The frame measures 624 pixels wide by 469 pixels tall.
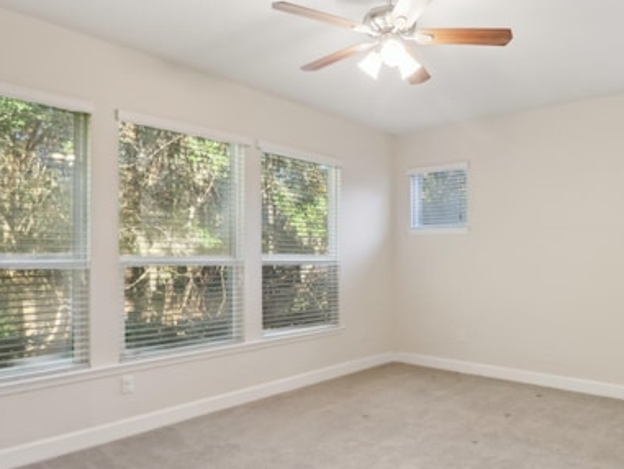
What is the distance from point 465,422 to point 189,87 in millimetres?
3316

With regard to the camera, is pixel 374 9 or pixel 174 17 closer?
pixel 374 9

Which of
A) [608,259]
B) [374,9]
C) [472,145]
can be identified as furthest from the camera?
[472,145]

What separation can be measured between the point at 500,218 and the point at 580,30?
7.20ft

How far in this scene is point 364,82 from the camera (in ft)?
13.8

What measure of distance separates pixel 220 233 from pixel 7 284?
1531 millimetres

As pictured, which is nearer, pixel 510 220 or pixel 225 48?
pixel 225 48

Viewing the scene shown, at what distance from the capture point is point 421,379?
16.1 feet

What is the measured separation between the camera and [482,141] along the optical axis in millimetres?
5080

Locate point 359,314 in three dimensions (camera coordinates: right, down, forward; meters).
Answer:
(0.54, 0.88, 5.46)

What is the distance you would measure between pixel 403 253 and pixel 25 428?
3913mm

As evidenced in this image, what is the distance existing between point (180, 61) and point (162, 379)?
2.38 metres

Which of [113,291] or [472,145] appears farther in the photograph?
[472,145]

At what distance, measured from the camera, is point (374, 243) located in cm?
566

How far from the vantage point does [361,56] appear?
3698mm

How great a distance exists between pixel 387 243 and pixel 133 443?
340 cm

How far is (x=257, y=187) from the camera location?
451 cm

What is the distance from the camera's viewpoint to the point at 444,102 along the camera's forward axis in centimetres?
462

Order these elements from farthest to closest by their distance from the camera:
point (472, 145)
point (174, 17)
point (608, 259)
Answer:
point (472, 145) → point (608, 259) → point (174, 17)

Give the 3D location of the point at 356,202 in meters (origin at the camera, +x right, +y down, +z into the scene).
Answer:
(0.50, -0.34, 5.45)

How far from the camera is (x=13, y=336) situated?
3247mm

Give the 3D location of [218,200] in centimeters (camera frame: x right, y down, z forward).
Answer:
(-75, -27, 430)

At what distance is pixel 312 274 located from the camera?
5055mm
